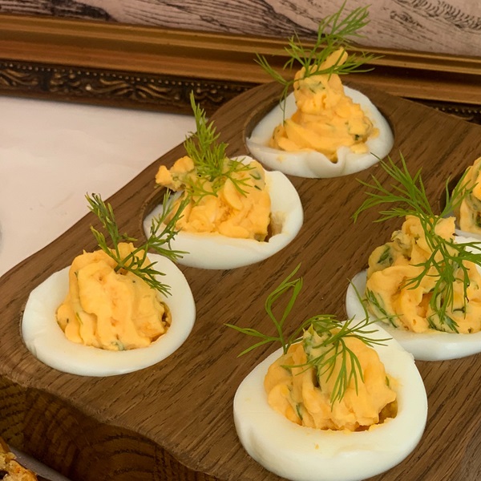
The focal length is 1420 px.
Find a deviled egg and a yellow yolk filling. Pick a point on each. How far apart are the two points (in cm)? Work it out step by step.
Deviled egg: pixel (431, 276), depth: about 38.8 cm
Yellow yolk filling: pixel (318, 389), depth: about 36.1 cm
Difference across the image: about 4.1 cm
Depth difference = 38.8 - 36.1 = 2.7 cm
Straight-line distance = sqrt(difference across the image^2 + depth difference^2) = sqrt(4.1^2 + 2.7^2) = 4.9 cm
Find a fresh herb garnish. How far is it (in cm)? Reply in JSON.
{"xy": [438, 244], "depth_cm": 38.5}
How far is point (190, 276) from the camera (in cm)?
41.2
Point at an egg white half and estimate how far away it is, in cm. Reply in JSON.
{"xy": [94, 357], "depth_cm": 37.9}
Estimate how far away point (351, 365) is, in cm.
35.5
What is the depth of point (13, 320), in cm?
39.2
